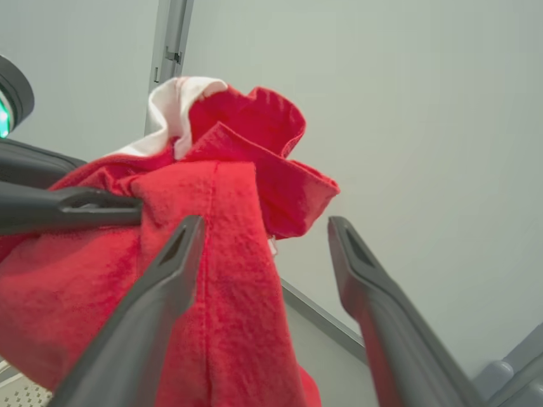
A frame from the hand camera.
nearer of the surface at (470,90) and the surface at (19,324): surface at (19,324)
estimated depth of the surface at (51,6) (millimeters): 473
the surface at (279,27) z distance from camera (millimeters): 624
